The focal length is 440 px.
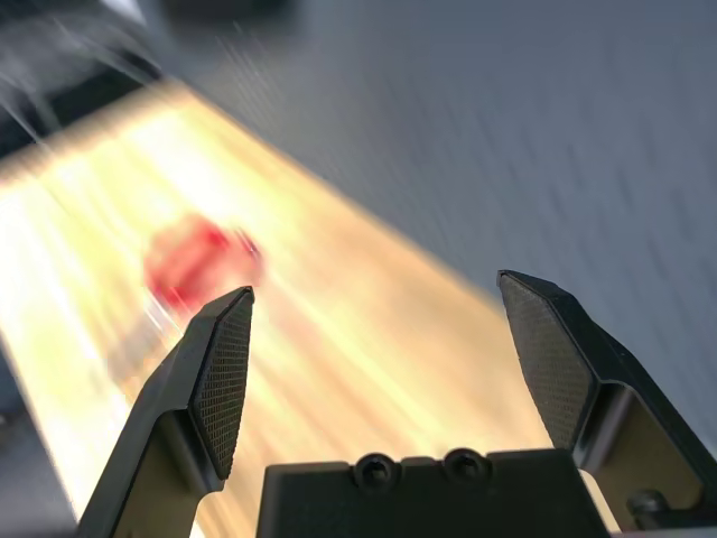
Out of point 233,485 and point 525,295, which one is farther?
point 233,485

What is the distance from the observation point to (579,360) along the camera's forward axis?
0.08m

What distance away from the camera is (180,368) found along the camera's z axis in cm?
9.0

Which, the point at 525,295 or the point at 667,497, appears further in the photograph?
the point at 525,295

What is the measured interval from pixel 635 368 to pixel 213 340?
85mm

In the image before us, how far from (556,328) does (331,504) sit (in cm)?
6.1

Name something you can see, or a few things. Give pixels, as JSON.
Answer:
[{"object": "scissors", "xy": [203, 263]}]

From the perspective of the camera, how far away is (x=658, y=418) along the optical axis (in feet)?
0.23

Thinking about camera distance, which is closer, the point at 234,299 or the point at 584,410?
the point at 584,410

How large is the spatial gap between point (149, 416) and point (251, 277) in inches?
11.40

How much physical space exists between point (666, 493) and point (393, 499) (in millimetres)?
44

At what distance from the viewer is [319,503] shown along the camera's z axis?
0.197 ft

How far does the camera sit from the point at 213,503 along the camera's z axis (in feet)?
0.87

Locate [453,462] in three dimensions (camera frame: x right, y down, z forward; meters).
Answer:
(0.015, 0.028, 0.064)

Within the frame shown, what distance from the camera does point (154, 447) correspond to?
0.07m

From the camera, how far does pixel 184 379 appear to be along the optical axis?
0.284 ft

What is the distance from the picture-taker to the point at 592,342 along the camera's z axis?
0.285 ft

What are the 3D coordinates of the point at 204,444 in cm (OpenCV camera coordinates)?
(-2.9, 3.5, 8.7)
